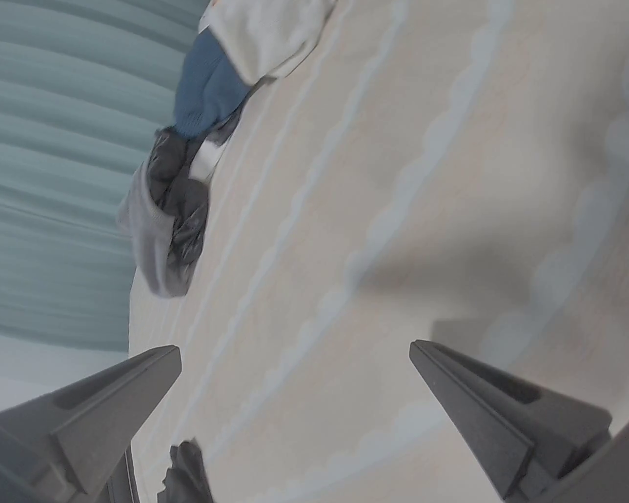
Is the point at (285, 184) nearer than 0.08 metres to the camera or not?
=> No.
Estimate depth: the point at (471, 201).
=> The distance between the lens and the point at (471, 201) is 0.097 metres.
I'd like the distance from the camera to the point at (145, 300).
=> The point at (145, 300) has a depth from the camera of 0.764 metres.
How far away does the point at (177, 121) sit from the point where this was shot?
=> In camera coordinates, the point at (177, 121) has a depth of 0.335 metres.
does the point at (91, 291) sit further than 2.4 metres away from the lens
=> No.
What's the as-the-crow-flies distance from the point at (285, 184) to the point at (410, 309)?
=> Measured point to point, the point at (285, 184) and the point at (410, 309) are 0.140 metres apart.
dist the point at (91, 291) to the point at (471, 201)?
=> The distance of the point at (91, 291) from the point at (471, 201) is about 2.346 metres.
